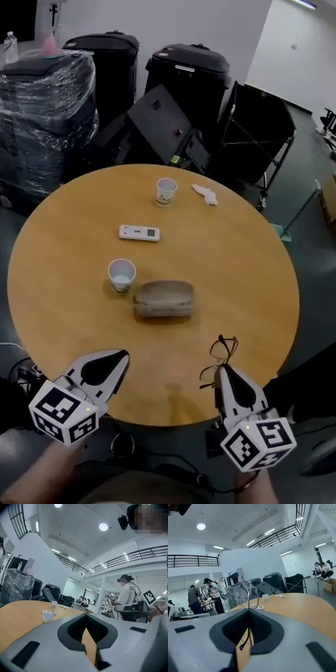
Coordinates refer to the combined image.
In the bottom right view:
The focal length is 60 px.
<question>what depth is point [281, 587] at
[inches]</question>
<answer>65.2</answer>
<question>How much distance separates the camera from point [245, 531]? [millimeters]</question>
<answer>4531</answer>
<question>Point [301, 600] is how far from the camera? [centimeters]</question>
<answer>49.7</answer>
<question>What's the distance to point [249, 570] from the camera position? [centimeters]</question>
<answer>281.6</answer>
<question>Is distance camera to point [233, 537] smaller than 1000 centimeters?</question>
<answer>Yes.</answer>
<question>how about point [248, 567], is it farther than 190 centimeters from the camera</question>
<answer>Yes.</answer>
